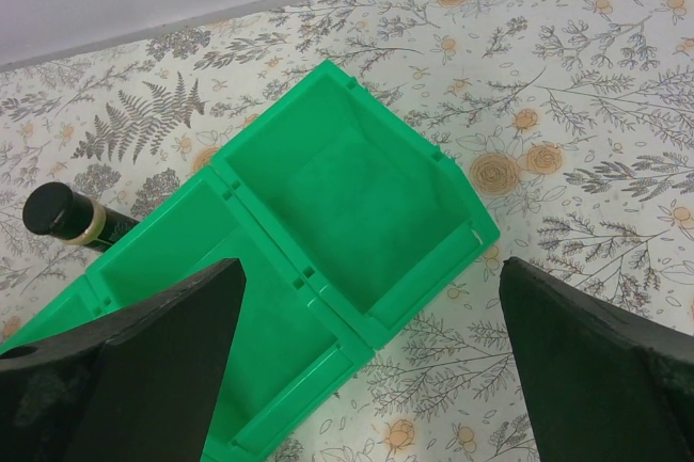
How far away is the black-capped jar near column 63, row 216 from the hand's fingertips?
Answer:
About 0.284 metres.
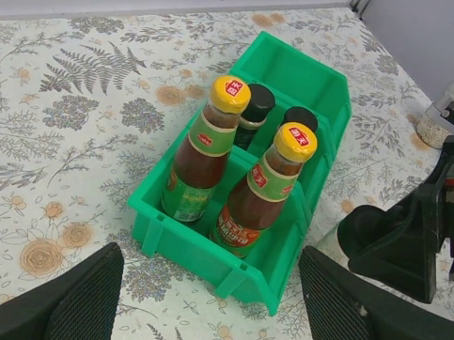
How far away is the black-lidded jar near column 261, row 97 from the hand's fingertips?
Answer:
About 0.347 metres.
